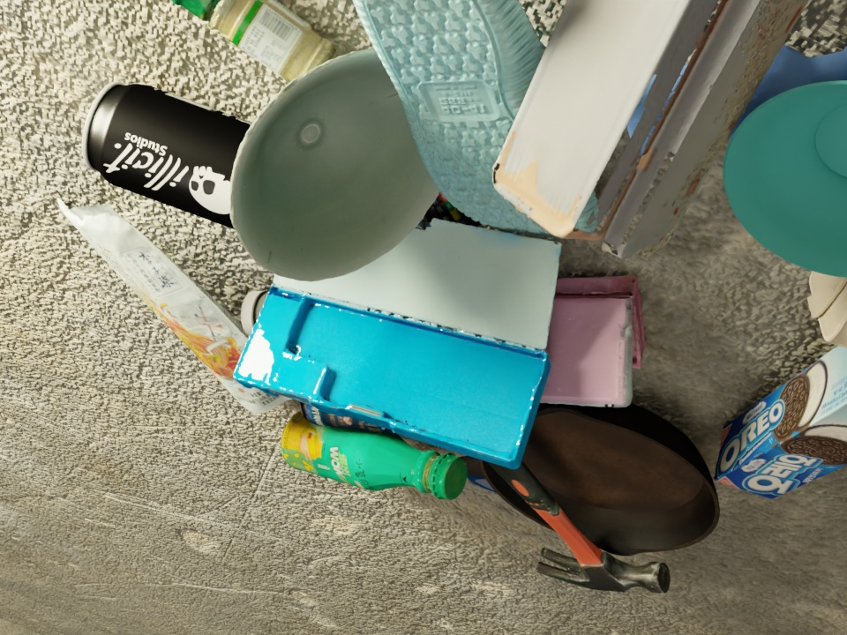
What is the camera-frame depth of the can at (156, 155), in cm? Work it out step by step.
Edge pixels: (86, 120), (231, 174)
Actual size parallel to the image plane ≈ 11.7 cm
Size in the image = √((231 - 86)² + (174 - 120)²) = 155 px
Focal length ≈ 810 px
Distance from the camera = focal length · actual size / size in the image = 810 · 11.7 / 155 = 61.1 cm
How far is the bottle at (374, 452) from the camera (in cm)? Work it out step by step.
Edge pixels: (281, 440), (466, 482)
Actual size parallel to the image plane ≈ 19.7 cm
Size in the image = √((466 - 281)² + (482 - 440)²) = 190 px
Distance from the camera = focal length · actual size / size in the image = 810 · 19.7 / 190 = 84.0 cm
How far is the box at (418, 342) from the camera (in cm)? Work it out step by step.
Edge pixels: (271, 283), (549, 370)
Actual size parallel to the image plane ≈ 23.0 cm
Size in the image = √((549 - 271)² + (370 - 283)²) = 291 px
Distance from the camera = focal length · actual size / size in the image = 810 · 23.0 / 291 = 64.0 cm
